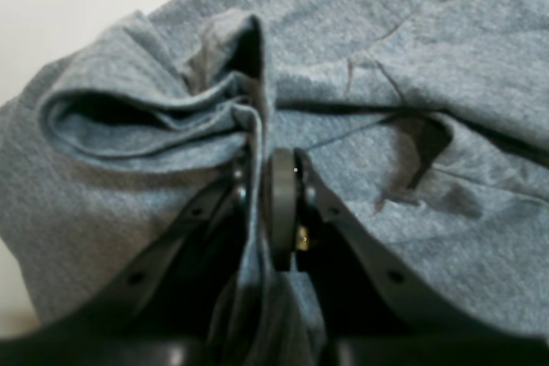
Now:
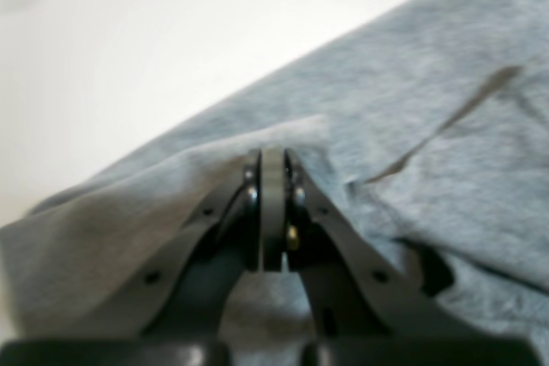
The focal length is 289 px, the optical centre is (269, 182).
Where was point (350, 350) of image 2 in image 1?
on the gripper
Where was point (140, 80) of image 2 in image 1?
out of view
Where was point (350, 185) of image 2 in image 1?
[340, 57]
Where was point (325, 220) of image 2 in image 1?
on the gripper
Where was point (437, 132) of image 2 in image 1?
out of view
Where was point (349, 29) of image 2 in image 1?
out of view
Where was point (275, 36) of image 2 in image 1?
out of view
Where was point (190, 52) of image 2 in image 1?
out of view
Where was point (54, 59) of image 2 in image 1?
out of view
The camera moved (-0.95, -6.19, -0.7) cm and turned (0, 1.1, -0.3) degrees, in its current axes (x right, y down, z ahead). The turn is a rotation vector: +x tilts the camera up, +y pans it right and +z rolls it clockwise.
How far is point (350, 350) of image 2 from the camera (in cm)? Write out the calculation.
Match in image 1: it moves with the camera, so can't triangulate
Estimated depth ≈ 3.9 cm
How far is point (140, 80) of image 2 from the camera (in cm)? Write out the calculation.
Match in image 1: out of view, so can't triangulate
Estimated depth ≈ 16.3 cm
